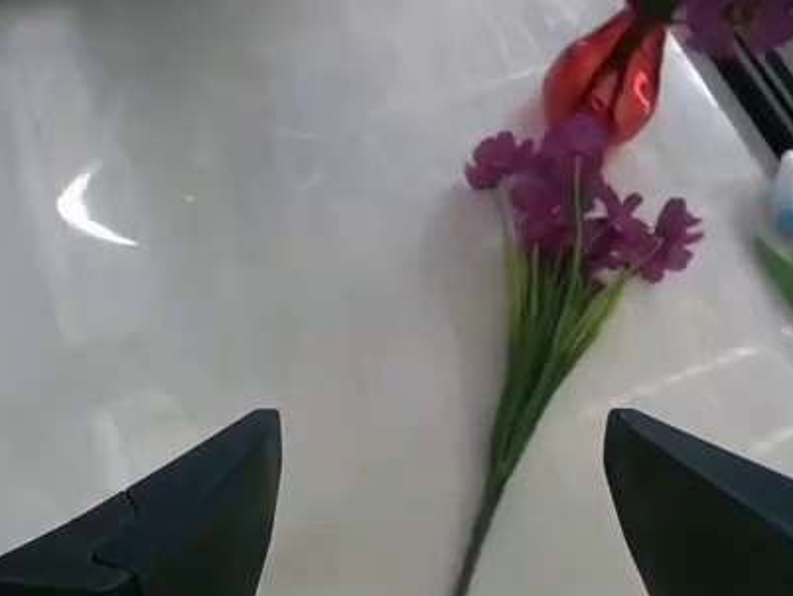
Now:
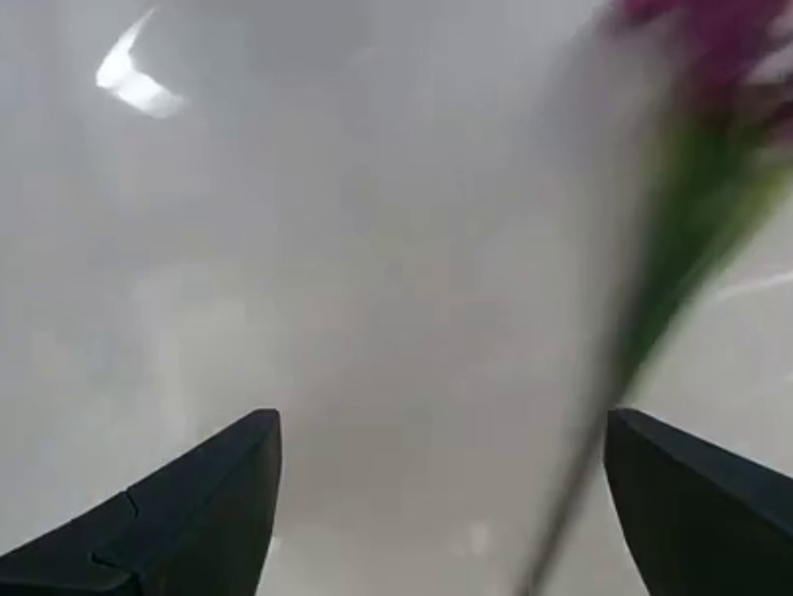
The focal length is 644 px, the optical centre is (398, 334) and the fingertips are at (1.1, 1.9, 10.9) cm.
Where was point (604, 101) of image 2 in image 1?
[465, 247]
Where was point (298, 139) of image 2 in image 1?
[232, 274]
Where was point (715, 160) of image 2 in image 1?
[557, 290]
